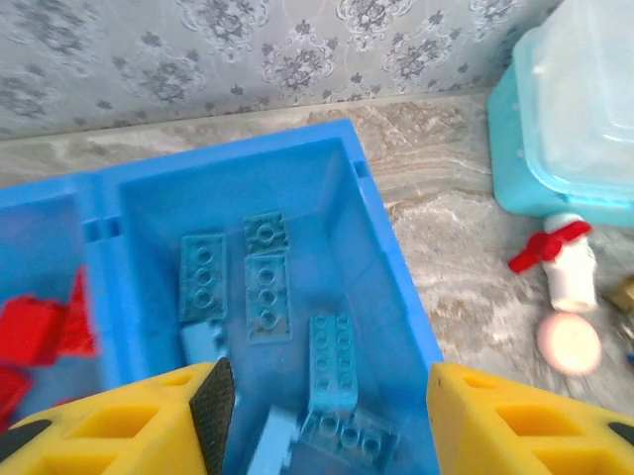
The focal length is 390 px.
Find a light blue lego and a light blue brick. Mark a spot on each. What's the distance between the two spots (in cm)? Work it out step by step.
Light blue lego: at (333, 360), depth ≈ 26.7 cm
Light blue brick: at (280, 432), depth ≈ 25.0 cm
Gap across the image ≈ 5.4 cm
Depth gap = 26.7 - 25.0 = 1.7 cm
Distance = √(gap across the image² + depth gap²) = √(5.4² + 1.7²) = 5.7 cm
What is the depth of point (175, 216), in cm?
26.4
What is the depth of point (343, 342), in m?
0.276
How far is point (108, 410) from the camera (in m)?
0.068
